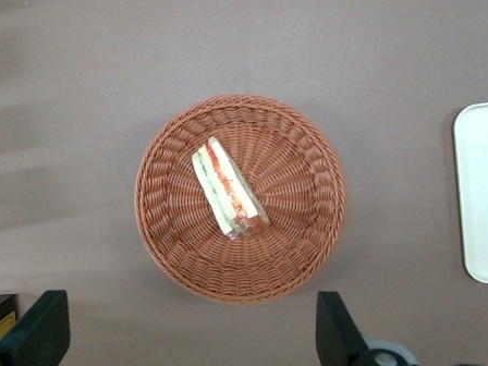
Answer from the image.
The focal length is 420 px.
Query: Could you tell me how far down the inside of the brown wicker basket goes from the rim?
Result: approx. 4.4 centimetres
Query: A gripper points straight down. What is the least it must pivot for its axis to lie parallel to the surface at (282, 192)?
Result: approx. 88°
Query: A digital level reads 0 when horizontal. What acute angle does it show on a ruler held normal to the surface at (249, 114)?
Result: approx. 28°
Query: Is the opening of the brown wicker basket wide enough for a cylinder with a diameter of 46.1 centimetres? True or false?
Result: false
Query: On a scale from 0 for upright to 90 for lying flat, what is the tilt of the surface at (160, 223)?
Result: approx. 38°
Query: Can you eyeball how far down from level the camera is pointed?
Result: approx. 84°
